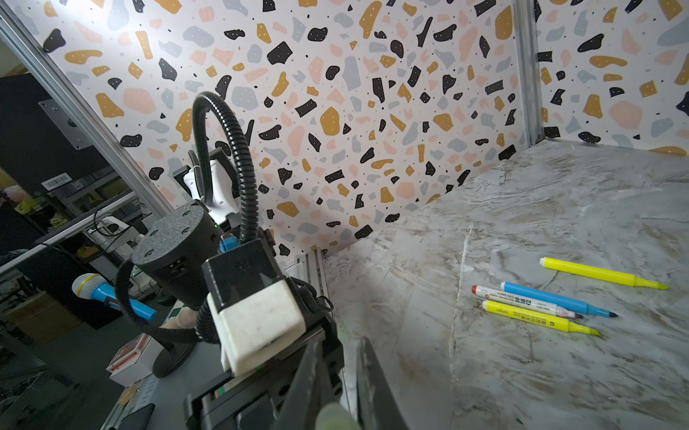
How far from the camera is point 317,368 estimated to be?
74 mm

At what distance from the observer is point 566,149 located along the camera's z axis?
23.68 inches

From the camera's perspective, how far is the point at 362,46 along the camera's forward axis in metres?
0.596

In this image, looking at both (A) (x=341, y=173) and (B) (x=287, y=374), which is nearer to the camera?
(B) (x=287, y=374)

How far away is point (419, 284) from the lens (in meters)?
0.474

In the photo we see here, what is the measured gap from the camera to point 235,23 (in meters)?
0.540

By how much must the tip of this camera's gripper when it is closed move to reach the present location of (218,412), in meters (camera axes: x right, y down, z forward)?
(-0.065, 0.052, 0.038)

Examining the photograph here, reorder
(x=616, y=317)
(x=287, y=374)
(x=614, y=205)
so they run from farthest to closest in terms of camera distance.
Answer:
(x=614, y=205) > (x=616, y=317) > (x=287, y=374)

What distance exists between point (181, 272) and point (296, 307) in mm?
114

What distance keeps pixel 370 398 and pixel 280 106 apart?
25.25 inches

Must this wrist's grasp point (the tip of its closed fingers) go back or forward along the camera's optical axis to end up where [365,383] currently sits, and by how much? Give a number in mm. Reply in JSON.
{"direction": "back", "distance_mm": 28}

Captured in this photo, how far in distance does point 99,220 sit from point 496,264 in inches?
37.18

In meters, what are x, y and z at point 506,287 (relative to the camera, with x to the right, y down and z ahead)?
(0.262, 0.110, 0.379)

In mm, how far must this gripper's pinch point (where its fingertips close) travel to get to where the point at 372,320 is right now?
392

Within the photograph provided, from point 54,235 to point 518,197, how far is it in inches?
43.07

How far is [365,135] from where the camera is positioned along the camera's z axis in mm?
666

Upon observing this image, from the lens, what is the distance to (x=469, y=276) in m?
0.437

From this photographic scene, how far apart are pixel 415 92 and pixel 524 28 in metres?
0.297

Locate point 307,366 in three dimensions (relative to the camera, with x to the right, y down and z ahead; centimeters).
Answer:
(-1.0, 4.4, 7.4)

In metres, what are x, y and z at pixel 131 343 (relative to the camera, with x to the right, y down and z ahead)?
(-0.552, 0.326, 0.640)

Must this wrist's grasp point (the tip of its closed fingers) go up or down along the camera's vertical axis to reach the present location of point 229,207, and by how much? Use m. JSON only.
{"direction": "up", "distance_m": 0.057}

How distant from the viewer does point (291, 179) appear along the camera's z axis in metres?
0.671

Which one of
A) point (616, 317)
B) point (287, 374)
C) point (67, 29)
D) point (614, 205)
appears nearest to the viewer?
point (287, 374)

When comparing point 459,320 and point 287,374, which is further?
point 459,320

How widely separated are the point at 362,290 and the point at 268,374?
1.310 feet

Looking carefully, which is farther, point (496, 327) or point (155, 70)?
point (155, 70)

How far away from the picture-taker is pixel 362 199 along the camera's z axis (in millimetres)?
726
